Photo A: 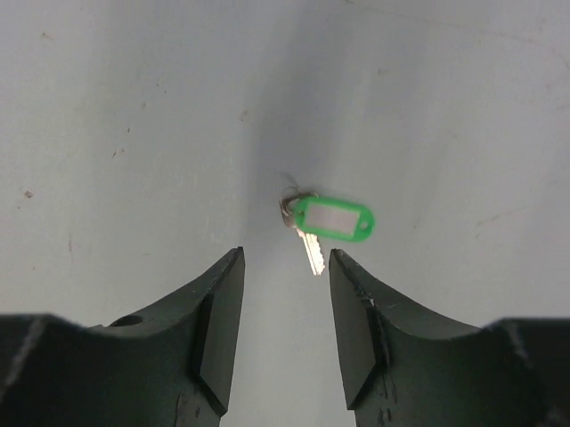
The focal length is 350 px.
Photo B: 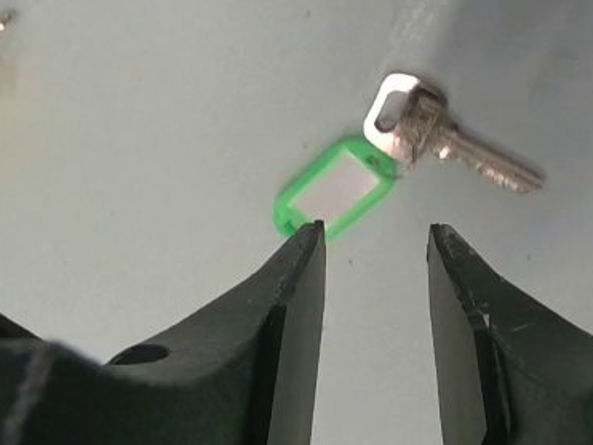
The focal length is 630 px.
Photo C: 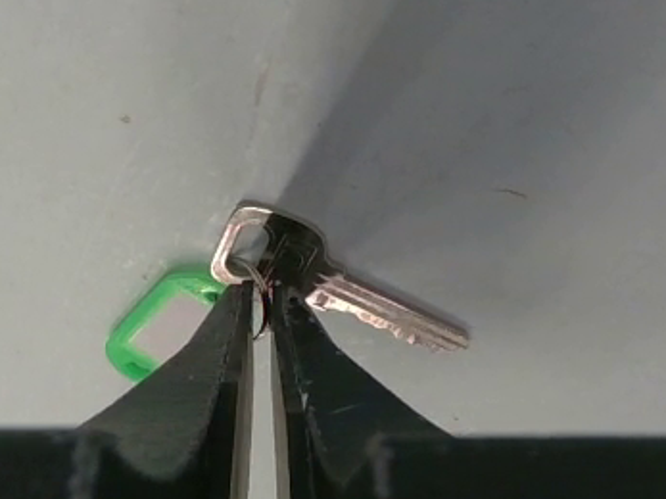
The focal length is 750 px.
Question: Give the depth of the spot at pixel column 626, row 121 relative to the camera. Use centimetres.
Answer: 11.9 cm.

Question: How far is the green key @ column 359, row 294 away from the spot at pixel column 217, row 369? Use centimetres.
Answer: 5.9 cm.

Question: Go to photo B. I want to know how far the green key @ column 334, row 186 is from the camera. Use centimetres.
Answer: 19.9 cm.

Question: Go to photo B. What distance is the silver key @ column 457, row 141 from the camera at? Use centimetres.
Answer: 17.3 cm.

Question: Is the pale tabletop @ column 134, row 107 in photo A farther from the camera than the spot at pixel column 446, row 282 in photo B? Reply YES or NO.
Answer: YES.

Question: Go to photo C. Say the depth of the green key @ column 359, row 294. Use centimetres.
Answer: 15.3 cm.

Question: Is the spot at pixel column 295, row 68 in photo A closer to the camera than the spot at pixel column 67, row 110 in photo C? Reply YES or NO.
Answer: NO.

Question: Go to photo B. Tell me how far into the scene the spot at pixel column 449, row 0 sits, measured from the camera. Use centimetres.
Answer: 15.5 cm.

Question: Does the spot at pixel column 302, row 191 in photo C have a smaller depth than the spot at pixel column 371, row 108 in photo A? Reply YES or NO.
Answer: YES.

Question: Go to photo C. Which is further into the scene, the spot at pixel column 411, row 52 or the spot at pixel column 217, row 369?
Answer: The spot at pixel column 411, row 52.

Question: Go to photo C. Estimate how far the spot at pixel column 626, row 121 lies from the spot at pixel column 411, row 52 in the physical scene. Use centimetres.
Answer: 3.5 cm.

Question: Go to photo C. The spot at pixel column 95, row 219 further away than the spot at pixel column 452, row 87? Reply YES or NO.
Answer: YES.

